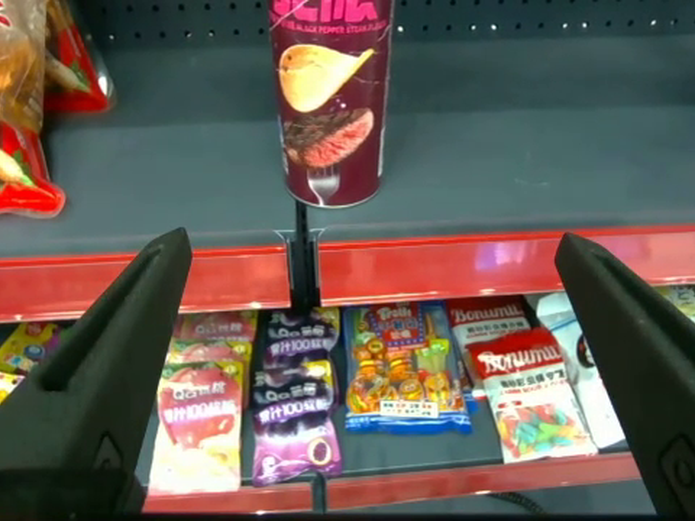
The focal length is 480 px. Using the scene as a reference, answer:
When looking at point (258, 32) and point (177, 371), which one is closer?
point (258, 32)

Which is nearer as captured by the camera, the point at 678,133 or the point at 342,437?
the point at 678,133

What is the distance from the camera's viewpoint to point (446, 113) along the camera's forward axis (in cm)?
38.6

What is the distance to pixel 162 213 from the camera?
0.976 feet

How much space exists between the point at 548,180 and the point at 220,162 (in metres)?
0.229

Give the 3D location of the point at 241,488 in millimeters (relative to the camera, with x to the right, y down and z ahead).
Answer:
(-129, 274, 562)

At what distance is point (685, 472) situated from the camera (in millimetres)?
78

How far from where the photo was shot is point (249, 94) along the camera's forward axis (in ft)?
1.303

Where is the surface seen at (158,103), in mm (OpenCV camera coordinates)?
(-155, -128, 386)

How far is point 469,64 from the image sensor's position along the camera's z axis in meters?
0.439

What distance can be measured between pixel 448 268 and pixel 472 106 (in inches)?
6.95

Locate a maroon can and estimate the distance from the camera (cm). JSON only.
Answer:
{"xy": [330, 94], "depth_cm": 24.3}

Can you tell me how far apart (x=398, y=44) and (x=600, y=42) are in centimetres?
20.2

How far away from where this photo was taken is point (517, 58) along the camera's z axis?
17.61 inches

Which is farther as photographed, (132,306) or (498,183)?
(498,183)

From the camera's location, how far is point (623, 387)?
0.097m

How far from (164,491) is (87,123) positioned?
421mm

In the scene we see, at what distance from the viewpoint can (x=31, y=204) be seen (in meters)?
0.280
